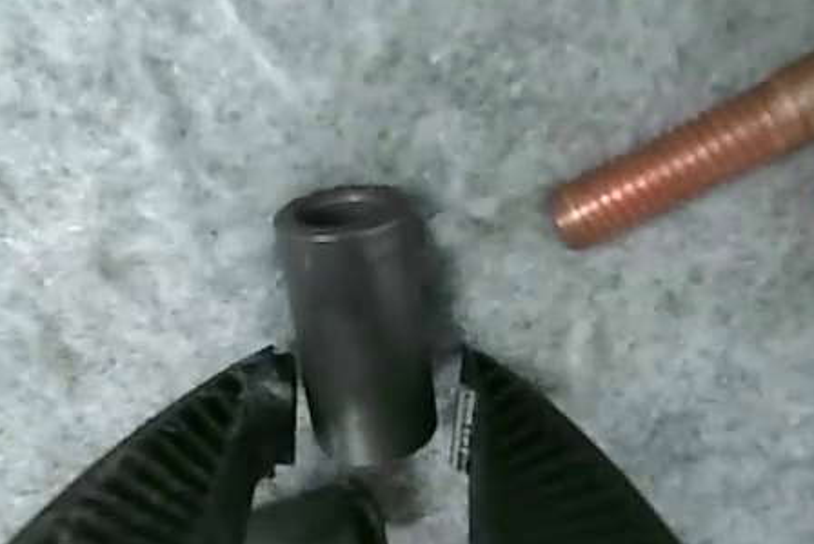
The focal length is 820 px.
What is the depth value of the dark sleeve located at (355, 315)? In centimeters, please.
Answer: About 10.8 centimeters from the camera.
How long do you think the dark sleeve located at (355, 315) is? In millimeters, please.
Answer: around 40 millimeters
